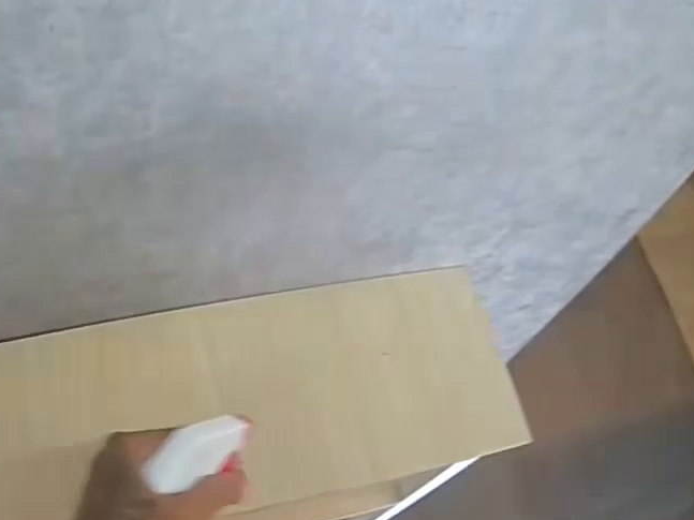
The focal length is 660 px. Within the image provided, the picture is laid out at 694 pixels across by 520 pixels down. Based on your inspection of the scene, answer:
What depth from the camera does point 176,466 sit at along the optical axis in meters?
0.362

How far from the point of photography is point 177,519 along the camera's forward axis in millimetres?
340

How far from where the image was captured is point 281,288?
2.004ft

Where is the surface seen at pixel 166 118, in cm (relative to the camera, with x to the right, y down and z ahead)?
(-10.8, -9.0, 39.2)

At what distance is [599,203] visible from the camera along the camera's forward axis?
0.654 metres

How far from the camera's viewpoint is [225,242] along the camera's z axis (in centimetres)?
52.8

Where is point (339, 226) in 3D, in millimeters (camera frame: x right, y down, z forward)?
(-6, -29, 566)

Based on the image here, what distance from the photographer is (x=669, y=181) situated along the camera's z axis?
657 mm

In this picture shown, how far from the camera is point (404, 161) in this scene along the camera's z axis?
0.518 meters

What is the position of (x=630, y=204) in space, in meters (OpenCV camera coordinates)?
(0.308, -0.072, 0.670)

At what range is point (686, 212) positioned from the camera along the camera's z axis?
2488mm

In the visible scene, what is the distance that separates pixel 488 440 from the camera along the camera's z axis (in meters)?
0.600
